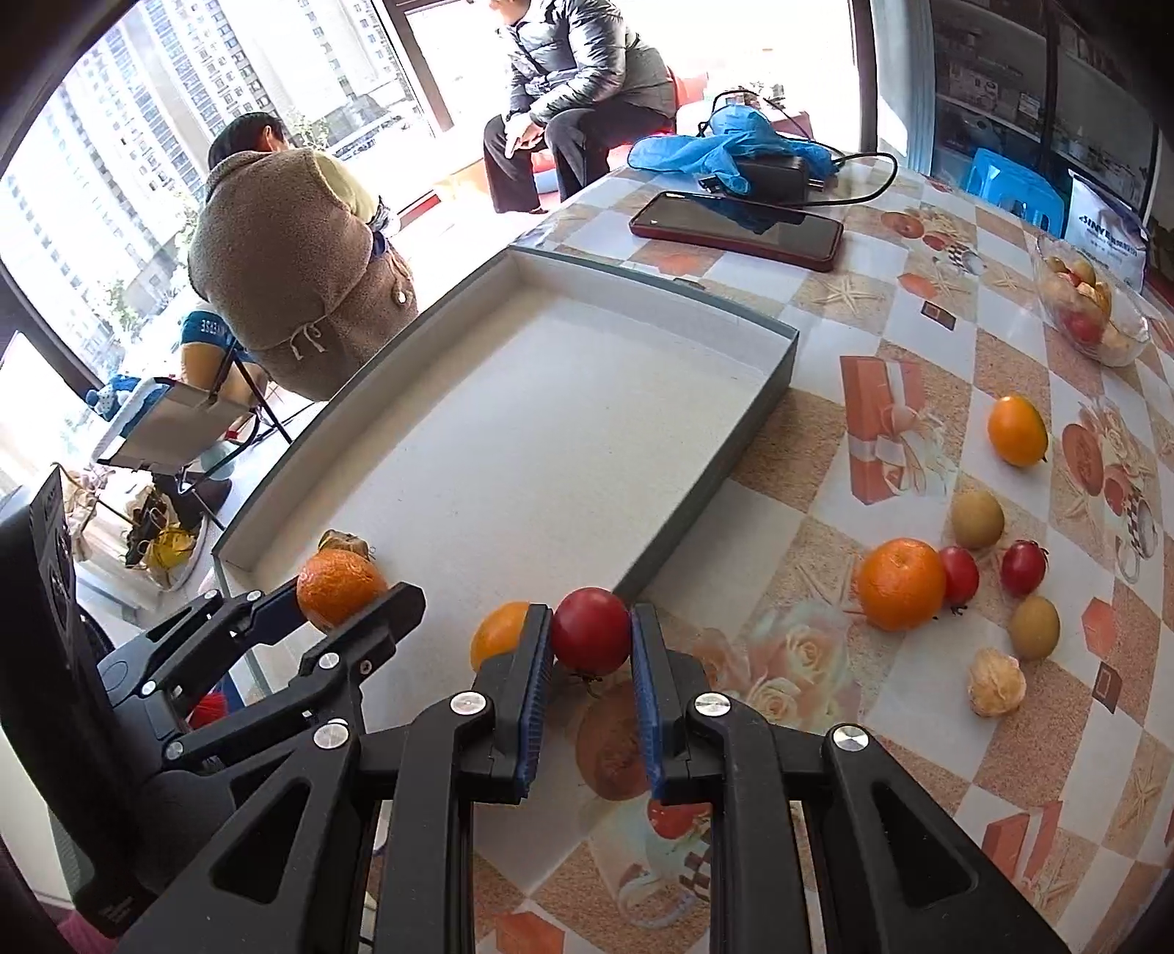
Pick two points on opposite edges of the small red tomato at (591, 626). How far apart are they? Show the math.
Actual size: about 2.3 cm
Opposite edges: (591, 587), (591, 675)
Apparent size = 675 - 587 = 88 px
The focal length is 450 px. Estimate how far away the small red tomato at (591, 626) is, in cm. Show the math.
Depth = focal length * actual size / apparent size = 450 * 2.3 / 88 = 11.8 cm
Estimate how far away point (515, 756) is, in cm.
6.9
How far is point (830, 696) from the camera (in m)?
0.141
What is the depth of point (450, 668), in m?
0.178
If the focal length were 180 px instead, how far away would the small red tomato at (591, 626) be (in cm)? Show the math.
Depth = focal length * actual size / apparent size = 180 * 2.3 / 88 = 4.7 cm
